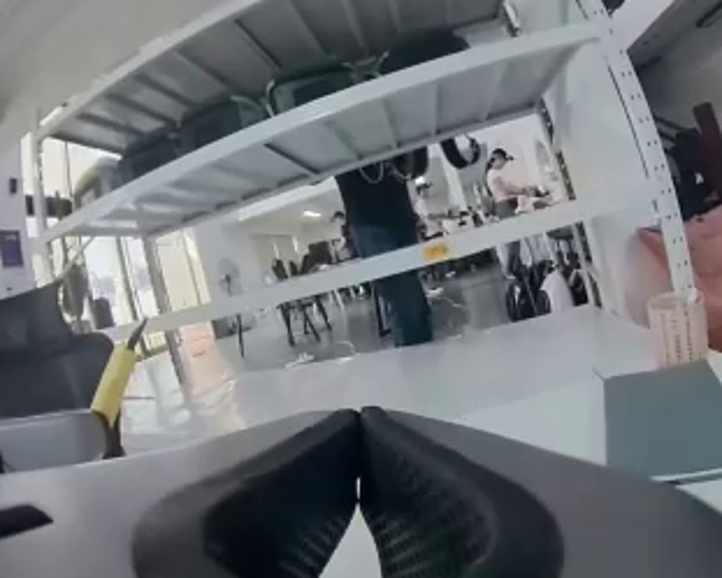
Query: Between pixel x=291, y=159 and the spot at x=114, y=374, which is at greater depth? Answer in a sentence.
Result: Pixel x=291, y=159 is further.
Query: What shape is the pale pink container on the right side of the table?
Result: It is roughly cylindrical, like a cup.
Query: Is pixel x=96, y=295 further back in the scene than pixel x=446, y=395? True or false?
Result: True.
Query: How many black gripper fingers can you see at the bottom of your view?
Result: Two
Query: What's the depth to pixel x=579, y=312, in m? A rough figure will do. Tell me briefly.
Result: Roughly 1.3 metres.
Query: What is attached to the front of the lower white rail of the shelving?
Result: A small orange-yellow label
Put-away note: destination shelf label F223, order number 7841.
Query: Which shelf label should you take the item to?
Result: F223
